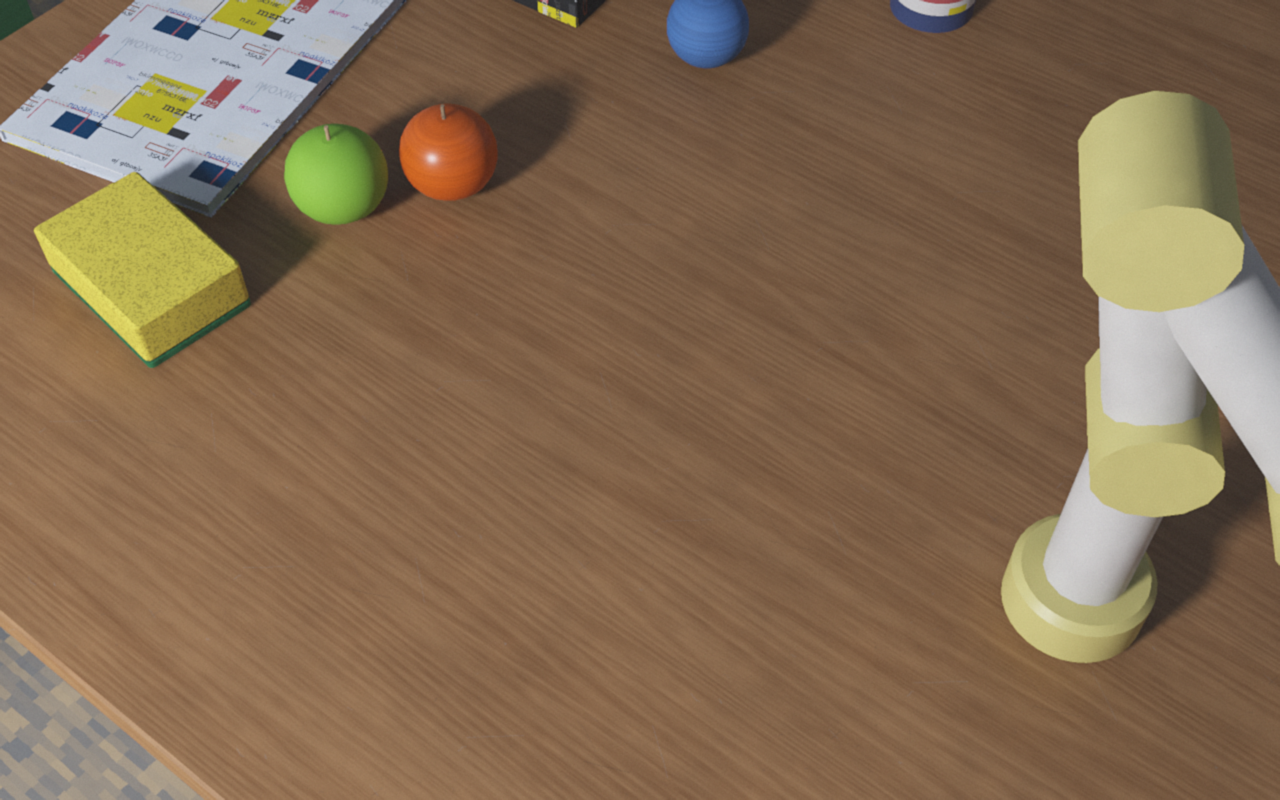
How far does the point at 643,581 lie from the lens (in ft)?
2.581

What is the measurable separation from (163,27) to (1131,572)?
0.745 metres

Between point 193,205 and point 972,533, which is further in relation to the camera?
point 193,205

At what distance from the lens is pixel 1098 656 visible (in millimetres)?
749

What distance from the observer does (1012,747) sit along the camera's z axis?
73.0 centimetres

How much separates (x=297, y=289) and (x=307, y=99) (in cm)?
16.8

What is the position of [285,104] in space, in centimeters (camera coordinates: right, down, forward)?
(-23.8, -19.8, 99.8)

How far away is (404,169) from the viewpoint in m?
0.936

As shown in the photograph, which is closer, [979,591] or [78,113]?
[979,591]

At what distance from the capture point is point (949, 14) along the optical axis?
41.32 inches

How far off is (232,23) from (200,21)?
0.023 metres

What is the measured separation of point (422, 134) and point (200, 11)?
25.2 centimetres

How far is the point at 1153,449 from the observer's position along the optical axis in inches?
24.39

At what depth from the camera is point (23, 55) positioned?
3.434 ft

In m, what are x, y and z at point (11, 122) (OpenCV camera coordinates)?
(-0.417, -0.184, 0.987)

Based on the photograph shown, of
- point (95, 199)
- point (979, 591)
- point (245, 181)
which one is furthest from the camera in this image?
point (245, 181)

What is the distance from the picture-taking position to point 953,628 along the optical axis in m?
0.770
